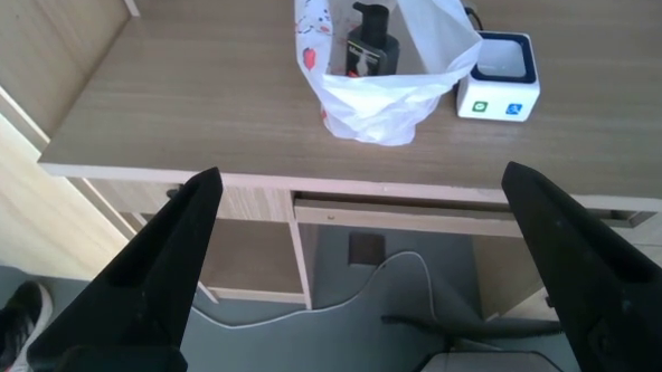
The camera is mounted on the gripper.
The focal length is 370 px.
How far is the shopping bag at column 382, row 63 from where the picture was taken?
roughly 0.438 metres

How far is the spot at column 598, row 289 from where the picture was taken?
roughly 0.084 metres

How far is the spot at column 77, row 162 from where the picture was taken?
roughly 0.455 metres

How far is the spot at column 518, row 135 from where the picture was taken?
roughly 0.498 metres

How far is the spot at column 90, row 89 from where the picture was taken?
roughly 0.529 metres

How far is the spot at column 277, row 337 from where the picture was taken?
roughly 0.976 metres

